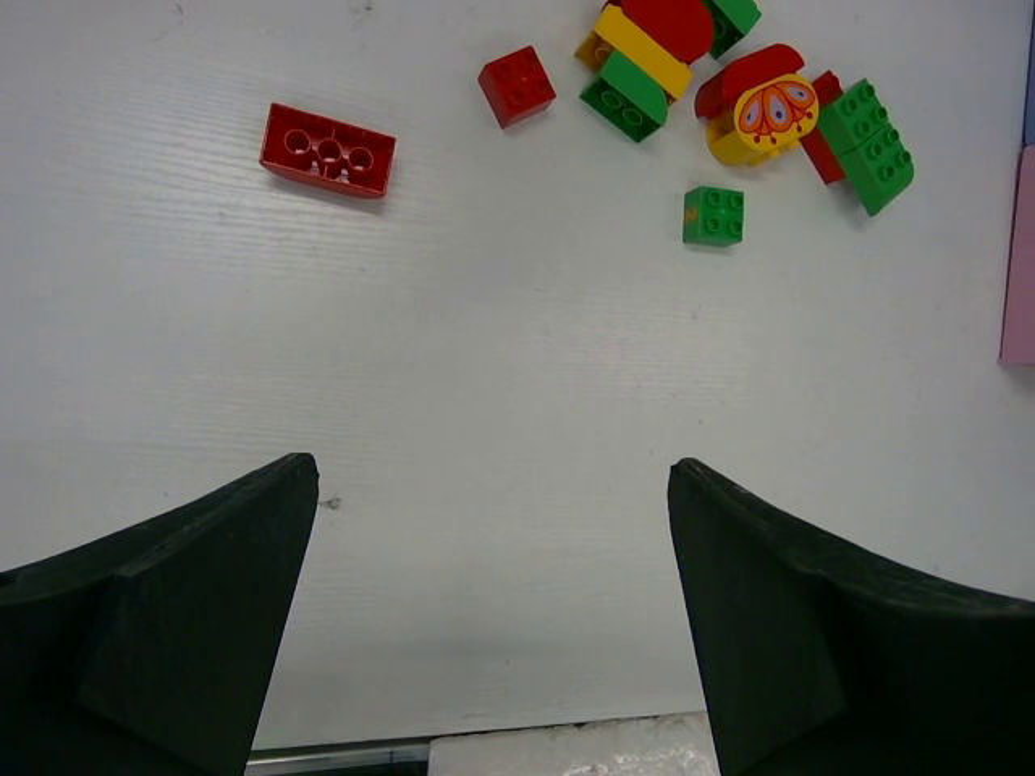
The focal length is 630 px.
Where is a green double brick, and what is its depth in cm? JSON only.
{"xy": [623, 92], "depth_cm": 35.2}
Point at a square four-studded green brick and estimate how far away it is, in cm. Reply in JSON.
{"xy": [713, 210], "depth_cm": 38.4}
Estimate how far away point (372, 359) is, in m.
0.35
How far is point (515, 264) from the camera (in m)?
0.37
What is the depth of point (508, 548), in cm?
37.6
